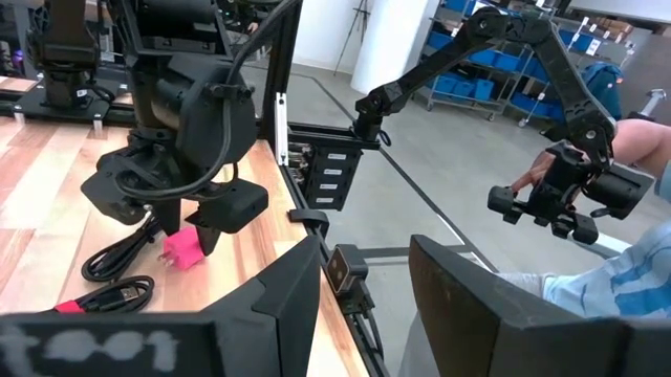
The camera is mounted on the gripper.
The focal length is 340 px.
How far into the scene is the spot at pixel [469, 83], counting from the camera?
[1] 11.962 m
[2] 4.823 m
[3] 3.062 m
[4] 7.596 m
2
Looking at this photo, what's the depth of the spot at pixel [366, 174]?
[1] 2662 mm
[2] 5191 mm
1
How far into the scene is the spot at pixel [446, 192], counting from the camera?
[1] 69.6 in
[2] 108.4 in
2
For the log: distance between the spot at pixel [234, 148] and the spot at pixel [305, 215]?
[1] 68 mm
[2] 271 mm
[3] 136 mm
2
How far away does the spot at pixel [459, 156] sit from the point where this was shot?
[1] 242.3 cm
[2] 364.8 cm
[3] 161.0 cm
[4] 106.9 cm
2
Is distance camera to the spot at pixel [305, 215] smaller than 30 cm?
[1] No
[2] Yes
1
